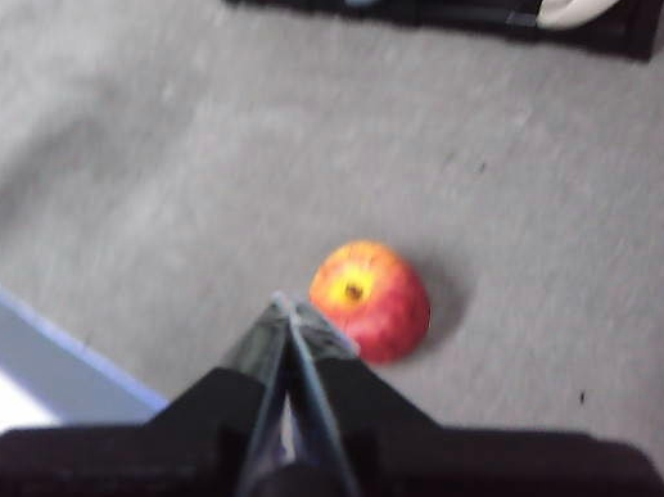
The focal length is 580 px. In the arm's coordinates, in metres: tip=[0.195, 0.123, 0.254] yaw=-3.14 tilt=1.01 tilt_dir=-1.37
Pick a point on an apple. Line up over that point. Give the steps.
Apple: at (369, 290)
Going straight down, the gripper lands at: (418, 491)
Offset right in the image ~ -0.009 m
Offset up in the image ~ 0.094 m
Image right, in the arm's axes = (cos(yaw), sin(yaw)) = (cos(-3.14), sin(-3.14)) = (-1.000, -0.002)
Image up, in the arm's axes = (-sin(yaw), cos(yaw)) = (0.002, -1.000)
Move = offset right * image right + offset up * image up = -0.009 * (-1.000, -0.002) + 0.094 * (0.002, -1.000) = (0.009, -0.094) m
Target = tip + move = (0.195, 0.123) + (0.009, -0.094) = (0.204, 0.029) m
Distance to move = sqrt(0.009**2 + (-0.094)**2) = 0.094 m
Lined up before the move (within 0.02 m)? 0.094 >= 0.02, so no
